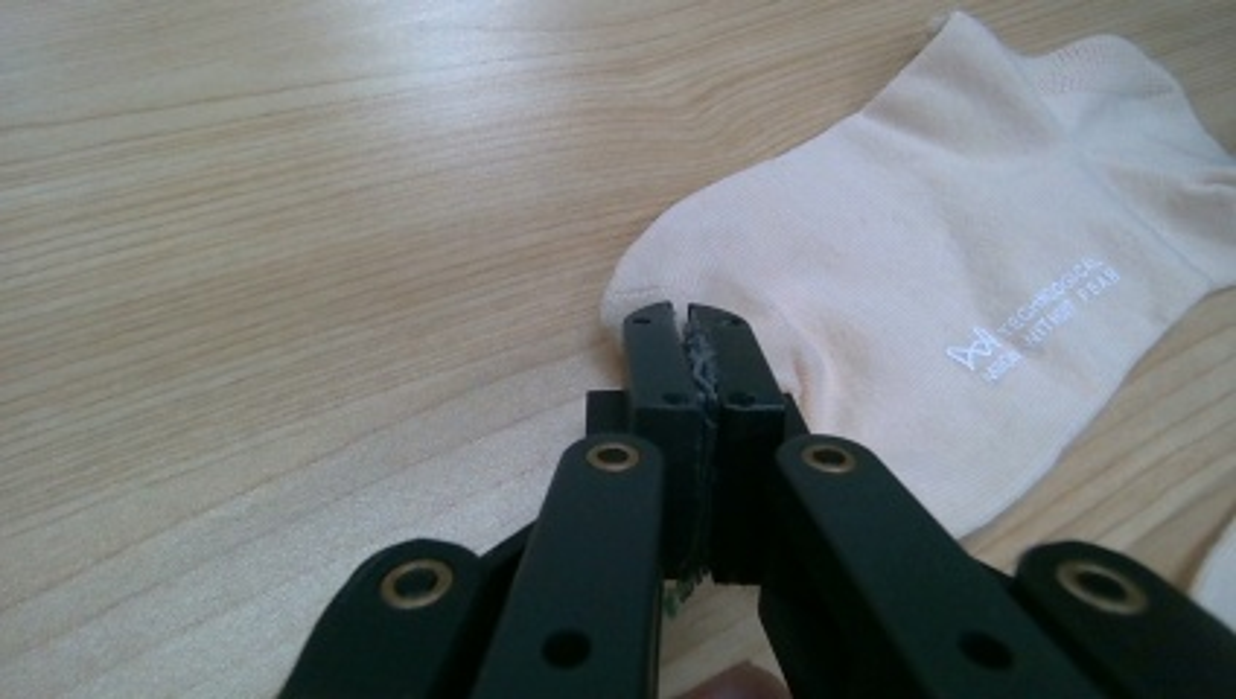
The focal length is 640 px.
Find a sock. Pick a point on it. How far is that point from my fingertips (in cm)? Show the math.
Where the fingertips would meet: at (672, 391), depth ≈ 11.4 cm
Sock: at (966, 251), depth ≈ 13.8 cm
Forward = object depth − fingertip depth = 13.8 − 11.4 = 2.4 cm
Right of the fingertips ≈ 6.7 cm
Down from the fingertips ≈ -2.9 cm
Distance = √(forward² + right² + down²) = √(2.4² + 6.7² + (-2.9)²) = 7.7 cm
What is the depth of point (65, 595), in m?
0.09
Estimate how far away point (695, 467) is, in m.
0.08
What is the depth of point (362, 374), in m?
0.11
